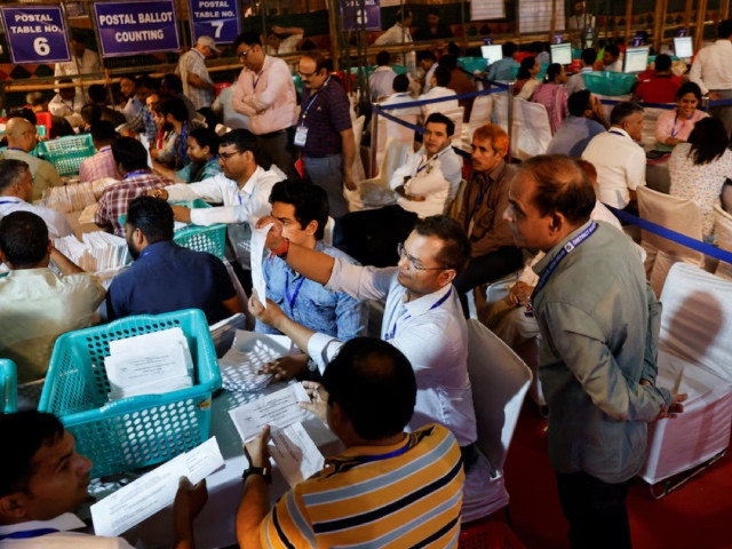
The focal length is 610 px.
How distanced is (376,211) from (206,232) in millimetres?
1608

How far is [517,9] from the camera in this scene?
12.3 metres

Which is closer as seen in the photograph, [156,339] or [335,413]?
[335,413]

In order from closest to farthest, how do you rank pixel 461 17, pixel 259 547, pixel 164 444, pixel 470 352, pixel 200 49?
pixel 259 547 → pixel 164 444 → pixel 470 352 → pixel 200 49 → pixel 461 17

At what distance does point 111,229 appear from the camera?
3.62 m

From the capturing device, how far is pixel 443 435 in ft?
4.52

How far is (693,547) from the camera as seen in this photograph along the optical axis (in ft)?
7.31

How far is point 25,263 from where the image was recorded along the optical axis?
2.34m

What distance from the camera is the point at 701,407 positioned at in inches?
91.1

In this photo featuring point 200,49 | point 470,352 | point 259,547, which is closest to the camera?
point 259,547

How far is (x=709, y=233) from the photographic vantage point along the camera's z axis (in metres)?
3.89

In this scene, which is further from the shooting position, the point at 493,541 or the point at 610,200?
the point at 610,200

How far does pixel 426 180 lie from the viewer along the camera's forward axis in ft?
13.4

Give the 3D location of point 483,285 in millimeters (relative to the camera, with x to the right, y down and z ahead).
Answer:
(641, 59, 3359)

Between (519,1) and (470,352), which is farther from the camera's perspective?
(519,1)

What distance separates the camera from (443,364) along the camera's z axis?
182 centimetres

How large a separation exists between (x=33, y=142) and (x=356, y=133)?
256 centimetres

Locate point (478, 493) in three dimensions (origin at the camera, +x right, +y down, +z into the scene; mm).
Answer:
(354, 689, 1931)

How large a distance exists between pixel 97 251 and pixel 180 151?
2099 millimetres

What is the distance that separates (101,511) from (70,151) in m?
4.64

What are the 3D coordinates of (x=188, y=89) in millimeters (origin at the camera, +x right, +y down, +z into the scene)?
(-1914, -1988, 6609)

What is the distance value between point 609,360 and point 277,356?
1111 millimetres

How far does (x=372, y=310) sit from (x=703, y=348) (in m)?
1.35
